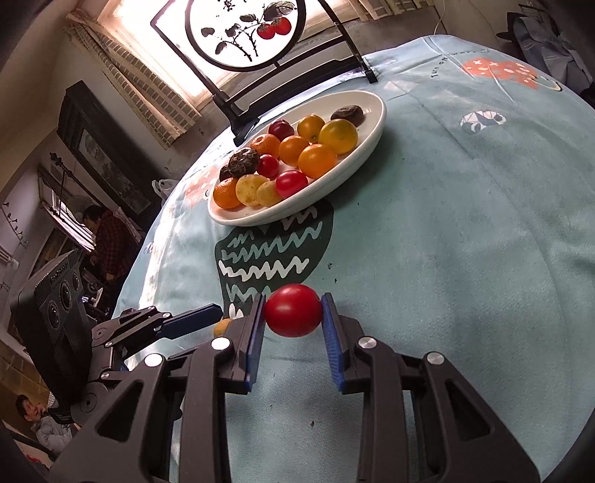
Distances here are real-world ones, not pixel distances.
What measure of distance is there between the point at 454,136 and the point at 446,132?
0.01 metres

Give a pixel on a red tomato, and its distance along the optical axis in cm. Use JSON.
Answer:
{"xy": [293, 310], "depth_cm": 10.8}

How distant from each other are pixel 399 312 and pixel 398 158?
0.466ft

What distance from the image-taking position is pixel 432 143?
170mm

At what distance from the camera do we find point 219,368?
6.9cm

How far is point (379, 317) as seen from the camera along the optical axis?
0.12m

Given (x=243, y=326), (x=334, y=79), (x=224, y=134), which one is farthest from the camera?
(x=224, y=134)

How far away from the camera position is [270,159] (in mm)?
268

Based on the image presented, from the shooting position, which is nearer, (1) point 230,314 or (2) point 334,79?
(1) point 230,314

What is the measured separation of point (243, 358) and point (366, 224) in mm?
131

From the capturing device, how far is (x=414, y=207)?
148 mm

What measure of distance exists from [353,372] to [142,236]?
2.19 metres

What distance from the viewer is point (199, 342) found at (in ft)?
0.64

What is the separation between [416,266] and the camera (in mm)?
125

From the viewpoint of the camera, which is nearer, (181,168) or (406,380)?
(406,380)

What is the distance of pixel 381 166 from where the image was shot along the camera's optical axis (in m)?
0.19

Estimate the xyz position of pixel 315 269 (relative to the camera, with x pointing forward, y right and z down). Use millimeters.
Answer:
(173, 16, 20)

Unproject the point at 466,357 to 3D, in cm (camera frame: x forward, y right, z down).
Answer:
(7.8, 8.4, 5.7)
